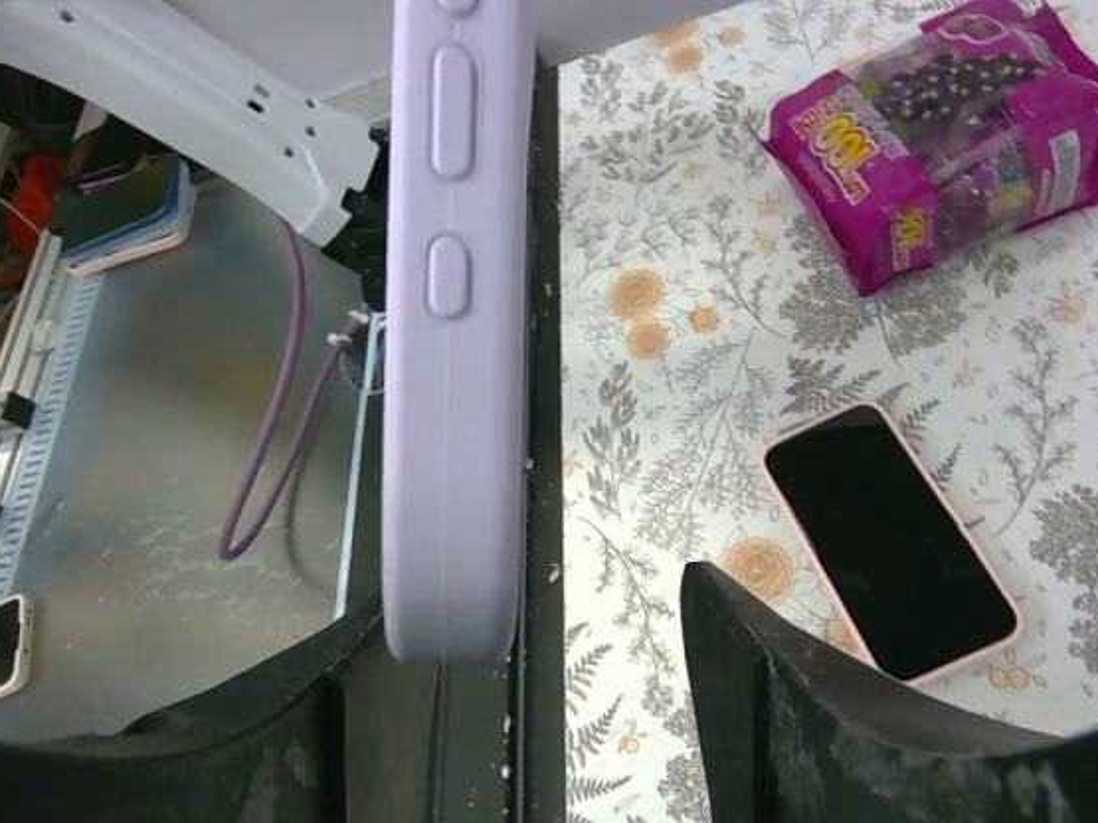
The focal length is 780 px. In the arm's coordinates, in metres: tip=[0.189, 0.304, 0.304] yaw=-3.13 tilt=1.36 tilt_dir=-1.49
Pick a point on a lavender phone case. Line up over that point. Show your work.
Lavender phone case: pixel (463, 64)
Where the gripper would land: (746, 766)
Offset right in the picture ~ 0.026 m (measured in the arm's xy plane; from this camera angle, the point appears left of the landing spot)
Offset up in the picture ~ 0.011 m
Picture right, in the arm's axes = (cos(yaw), sin(yaw)) = (cos(-3.13), sin(-3.13)) = (-1.000, -0.012)
Picture up, in the arm's axes = (-sin(yaw), cos(yaw)) = (0.012, -1.000)
Move = offset right * picture right + offset up * picture up = 0.026 * (-1.000, -0.012) + 0.011 * (0.012, -1.000) = (-0.026, -0.011) m
Goal = tip + move = (0.189, 0.304) + (-0.026, -0.011) = (0.163, 0.293) m
Distance to move = sqrt((-0.026)**2 + (-0.011)**2) = 0.028 m
Lined up before the move (within 0.02 m)? 0.028 >= 0.02, so no
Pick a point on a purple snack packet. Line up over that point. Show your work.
Purple snack packet: pixel (982, 129)
Where the gripper would land: (746, 766)
Offset right in the picture ~ 0.167 m
Offset up in the picture ~ 0.295 m
Picture right, in the arm's axes = (cos(yaw), sin(yaw)) = (cos(-3.13), sin(-3.13)) = (-1.000, -0.012)
Picture up, in the arm's axes = (-sin(yaw), cos(yaw)) = (0.012, -1.000)
Move = offset right * picture right + offset up * picture up = 0.167 * (-1.000, -0.012) + 0.295 * (0.012, -1.000) = (-0.163, -0.297) m
Goal = tip + move = (0.189, 0.304) + (-0.163, -0.297) = (0.026, 0.007) m
Distance to move = sqrt((-0.163)**2 + (-0.297)**2) = 0.339 m
Lined up before the move (within 0.02 m)? 0.339 >= 0.02, so no
